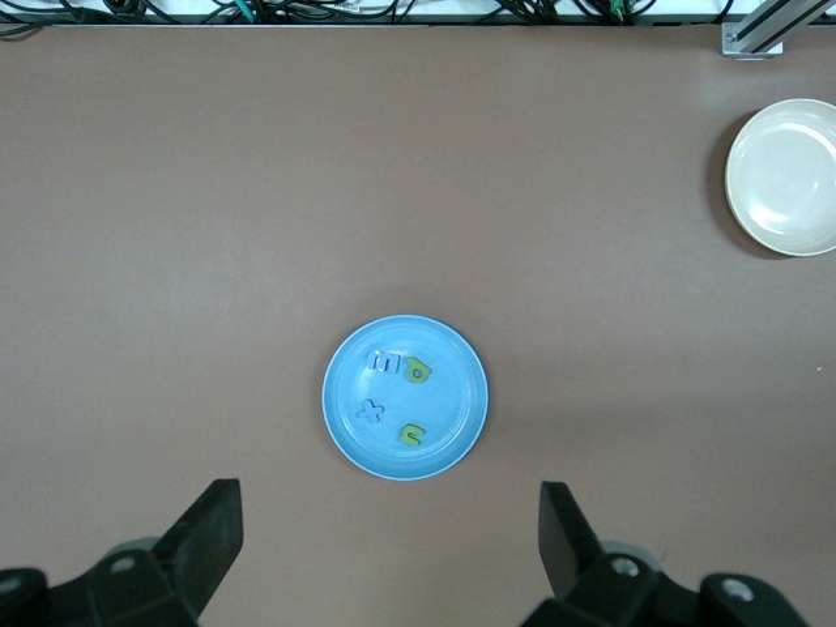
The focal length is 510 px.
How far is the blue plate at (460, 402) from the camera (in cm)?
61.0
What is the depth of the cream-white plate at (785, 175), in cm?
65.6
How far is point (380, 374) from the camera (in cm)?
62.7
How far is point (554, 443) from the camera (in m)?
0.645
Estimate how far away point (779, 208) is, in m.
0.655
